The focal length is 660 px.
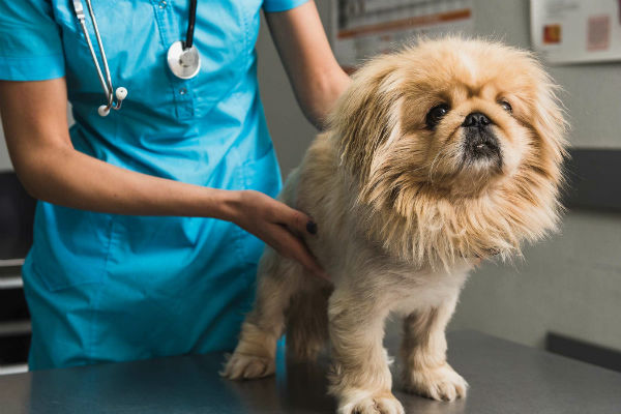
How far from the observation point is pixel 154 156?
1.28 metres

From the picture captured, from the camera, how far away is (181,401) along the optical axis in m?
1.08

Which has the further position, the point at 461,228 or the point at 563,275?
the point at 563,275

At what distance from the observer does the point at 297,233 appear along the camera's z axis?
1.13 m

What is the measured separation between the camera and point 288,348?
133 centimetres

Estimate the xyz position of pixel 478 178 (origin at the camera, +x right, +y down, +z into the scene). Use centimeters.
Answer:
(22, -4, 87)

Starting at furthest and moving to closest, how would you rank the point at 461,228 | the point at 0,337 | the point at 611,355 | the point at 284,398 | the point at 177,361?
the point at 0,337 → the point at 611,355 → the point at 177,361 → the point at 284,398 → the point at 461,228

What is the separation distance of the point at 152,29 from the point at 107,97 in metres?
0.16

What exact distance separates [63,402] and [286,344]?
0.45 metres

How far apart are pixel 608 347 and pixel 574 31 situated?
91cm

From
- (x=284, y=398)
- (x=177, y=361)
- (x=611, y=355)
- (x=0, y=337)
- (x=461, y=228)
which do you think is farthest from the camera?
(x=0, y=337)

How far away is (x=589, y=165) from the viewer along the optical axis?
6.08 feet

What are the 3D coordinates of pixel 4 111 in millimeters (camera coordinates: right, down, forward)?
(-536, -168, 1149)

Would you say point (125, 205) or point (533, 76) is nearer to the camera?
point (533, 76)

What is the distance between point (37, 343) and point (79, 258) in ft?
0.84

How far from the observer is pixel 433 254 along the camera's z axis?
3.01 ft

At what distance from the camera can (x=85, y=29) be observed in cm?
112

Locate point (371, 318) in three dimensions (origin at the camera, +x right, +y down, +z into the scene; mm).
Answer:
(91, 168, 989)

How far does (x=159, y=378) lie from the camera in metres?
1.19

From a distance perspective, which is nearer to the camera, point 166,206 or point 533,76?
point 533,76

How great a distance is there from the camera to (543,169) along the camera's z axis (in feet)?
3.10

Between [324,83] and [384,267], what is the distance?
0.54 meters

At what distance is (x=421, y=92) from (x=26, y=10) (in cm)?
69
